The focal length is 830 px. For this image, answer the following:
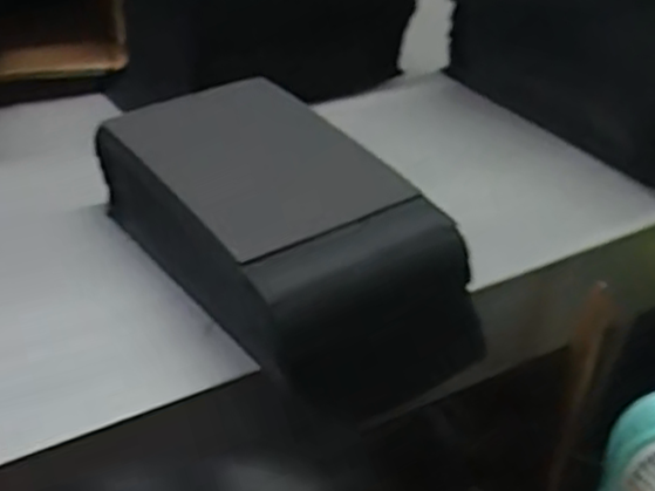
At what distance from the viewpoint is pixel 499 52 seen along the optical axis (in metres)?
0.89

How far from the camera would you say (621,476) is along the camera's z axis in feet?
2.48

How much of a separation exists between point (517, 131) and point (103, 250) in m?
0.46

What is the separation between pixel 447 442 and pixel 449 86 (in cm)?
42.3

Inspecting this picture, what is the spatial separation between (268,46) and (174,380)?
40.0cm

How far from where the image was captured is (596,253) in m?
0.71

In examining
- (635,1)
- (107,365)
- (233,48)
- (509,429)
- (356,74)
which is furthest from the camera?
(509,429)

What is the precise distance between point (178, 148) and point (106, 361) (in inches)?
6.43

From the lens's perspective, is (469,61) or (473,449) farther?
(473,449)

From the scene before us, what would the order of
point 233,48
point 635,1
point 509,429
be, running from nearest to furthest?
point 635,1 → point 233,48 → point 509,429

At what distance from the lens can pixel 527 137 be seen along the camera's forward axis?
87.7cm

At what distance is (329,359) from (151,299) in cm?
15.2

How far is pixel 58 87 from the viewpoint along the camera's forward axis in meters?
0.82

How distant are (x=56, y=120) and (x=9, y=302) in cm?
29.2

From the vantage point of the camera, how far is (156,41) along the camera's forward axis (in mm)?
802

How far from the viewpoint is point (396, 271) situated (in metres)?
0.56

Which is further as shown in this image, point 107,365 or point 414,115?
point 414,115

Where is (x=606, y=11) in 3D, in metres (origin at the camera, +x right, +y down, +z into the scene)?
(0.247, -0.208, 0.750)

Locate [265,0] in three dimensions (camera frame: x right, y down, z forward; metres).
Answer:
(-0.058, -0.229, 0.779)

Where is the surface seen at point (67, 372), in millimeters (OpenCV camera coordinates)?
(-171, 83, 543)

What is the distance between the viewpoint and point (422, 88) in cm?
90.9

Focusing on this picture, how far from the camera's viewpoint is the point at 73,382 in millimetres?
539
